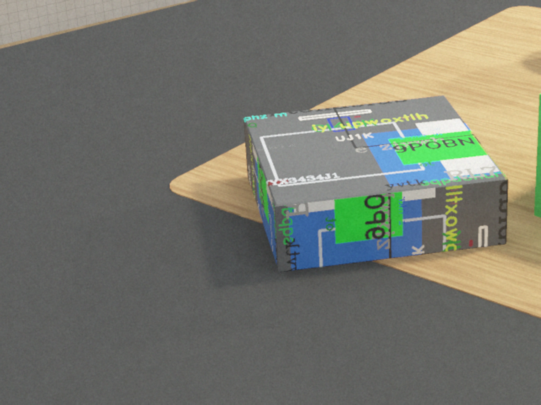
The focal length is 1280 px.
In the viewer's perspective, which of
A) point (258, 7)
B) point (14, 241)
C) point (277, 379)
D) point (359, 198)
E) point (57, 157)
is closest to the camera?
point (277, 379)

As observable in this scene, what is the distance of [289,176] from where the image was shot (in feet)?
2.305

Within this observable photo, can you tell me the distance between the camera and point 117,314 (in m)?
0.662

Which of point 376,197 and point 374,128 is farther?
point 374,128

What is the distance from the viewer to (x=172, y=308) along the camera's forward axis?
0.664m

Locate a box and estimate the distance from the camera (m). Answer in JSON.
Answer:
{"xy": [373, 183], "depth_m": 0.689}

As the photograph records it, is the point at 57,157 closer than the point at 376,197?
No

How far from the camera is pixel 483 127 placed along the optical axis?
852 mm

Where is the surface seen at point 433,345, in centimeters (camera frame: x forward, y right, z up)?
(61.9, 7.9, -7.0)

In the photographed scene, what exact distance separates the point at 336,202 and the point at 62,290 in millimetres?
155

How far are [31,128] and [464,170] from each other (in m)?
0.339

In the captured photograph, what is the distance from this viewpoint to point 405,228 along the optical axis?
69.0 cm

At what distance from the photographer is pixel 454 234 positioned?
0.696 m

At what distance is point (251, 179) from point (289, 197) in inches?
4.02

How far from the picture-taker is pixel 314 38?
3.399 ft

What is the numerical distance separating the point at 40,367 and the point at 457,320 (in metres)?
0.208

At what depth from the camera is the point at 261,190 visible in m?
0.729

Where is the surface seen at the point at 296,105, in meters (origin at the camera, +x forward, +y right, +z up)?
(0.907, 0.018, 0.069)
